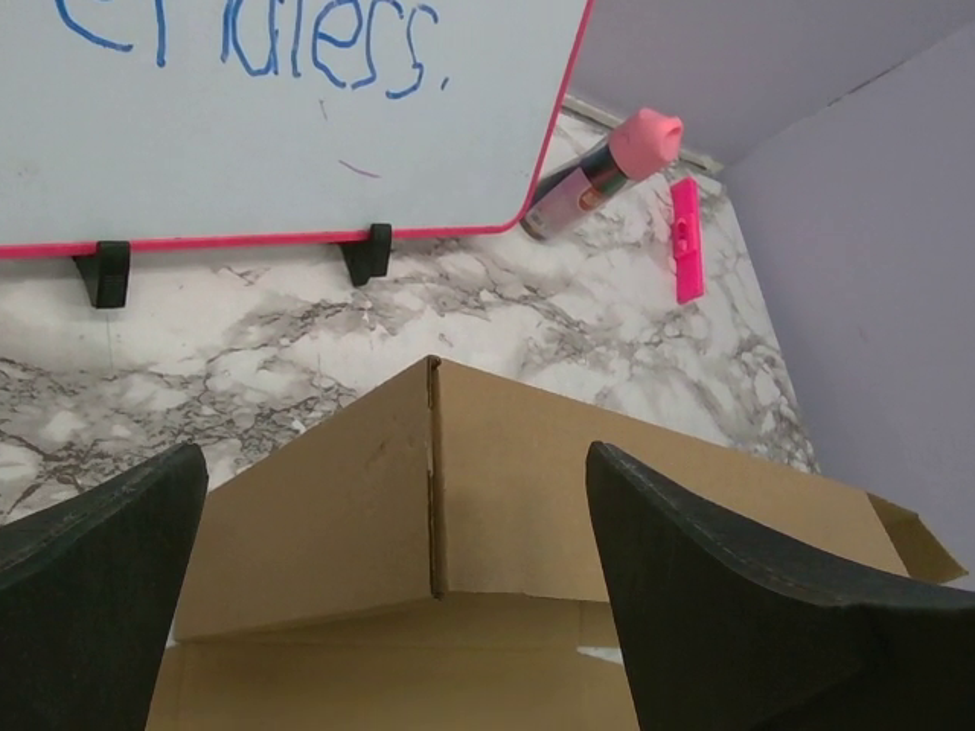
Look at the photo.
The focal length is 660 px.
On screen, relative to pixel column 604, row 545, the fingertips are higher.
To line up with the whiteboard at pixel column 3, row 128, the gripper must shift left.
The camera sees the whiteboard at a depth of 241 mm.
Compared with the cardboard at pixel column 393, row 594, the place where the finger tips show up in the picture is higher.
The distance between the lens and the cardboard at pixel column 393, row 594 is 162 mm.
